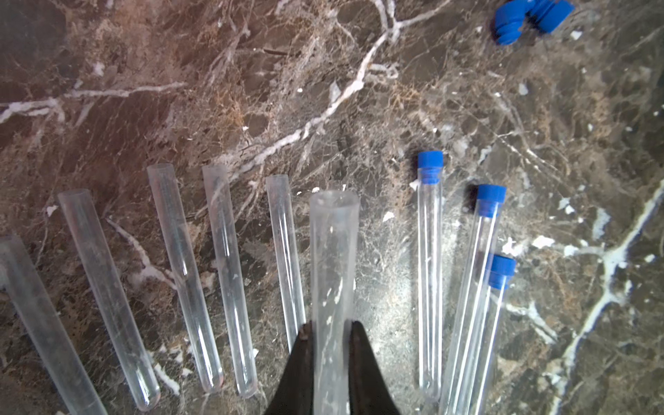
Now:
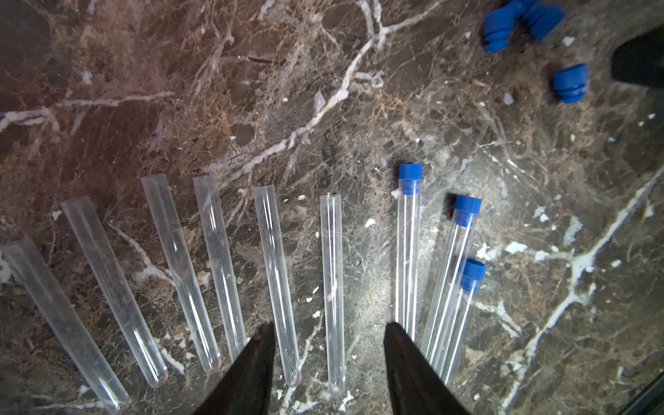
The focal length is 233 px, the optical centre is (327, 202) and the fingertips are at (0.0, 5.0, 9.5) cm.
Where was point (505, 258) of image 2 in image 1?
[532, 254]
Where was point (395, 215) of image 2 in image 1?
[415, 207]
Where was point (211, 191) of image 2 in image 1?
[221, 184]
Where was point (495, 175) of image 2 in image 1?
[515, 166]
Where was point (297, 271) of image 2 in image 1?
[311, 271]
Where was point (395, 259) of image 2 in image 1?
[416, 255]
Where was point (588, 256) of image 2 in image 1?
[619, 250]
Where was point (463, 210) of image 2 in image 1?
[487, 199]
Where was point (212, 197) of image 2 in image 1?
[221, 189]
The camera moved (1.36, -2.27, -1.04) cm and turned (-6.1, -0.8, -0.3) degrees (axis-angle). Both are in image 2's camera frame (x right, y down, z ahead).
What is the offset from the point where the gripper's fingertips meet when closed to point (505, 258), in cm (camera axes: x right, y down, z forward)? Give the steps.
In image 1: (532, 254)
Lens distortion: small
With the camera's turn undone = (532, 254) rotated by (6.1, 0.8, 0.3) degrees = (534, 230)
Disparity in x = 534 - 505 = 29 px
Pixels from centre = 534 - 327 = 207 px
Depth = (focal length * move right - pixels from centre * move ahead) / disparity = (233 * 1.36 - 207 * (-1.04)) / 29 = (316.88 - (-215.28)) / 29 = 532.16 / 29 = 18.4 cm
Right of the camera: about 14.2 cm
Down from the camera: about 4.2 cm
From the fingertips = (right, down, depth) - fingertips = (14.2, 4.2, 18.4) - (0.0, 5.0, 9.5) = (14.2, -0.8, 8.9) cm
If I closed now, would that point be between the fingertips? no
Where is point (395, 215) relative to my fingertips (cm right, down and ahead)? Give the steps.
In image 1: (415, 207)
Lens distortion: small
With the camera's turn undone = (415, 207) rotated by (6.1, 0.8, 0.3) degrees = (419, 183)
Disparity in y = 183 - 215 = -32 px
Pixels from centre = 183 - 202 = -19 px
Depth = (focal length * move down - pixels from centre * move ahead) / disparity = (233 * (-2.27) - (-19) * (-1.04)) / (-32) = (-528.91 - 19.76) / (-32) = -548.67 / (-32) = 17.1 cm
Right of the camera = (x - centre x) * depth / focal length = (395 - 327) * 17.1 / 233 = 5.0 cm
Down from the camera = (y - centre y) * depth / focal length = (215 - 202) * 17.1 / 233 = 1.0 cm
From the fingertips = (right, down, depth) - fingertips = (5.0, 1.0, 17.1) - (0.0, 5.0, 9.5) = (5.0, -4.0, 7.6) cm
If I closed now, would that point be between the fingertips? no
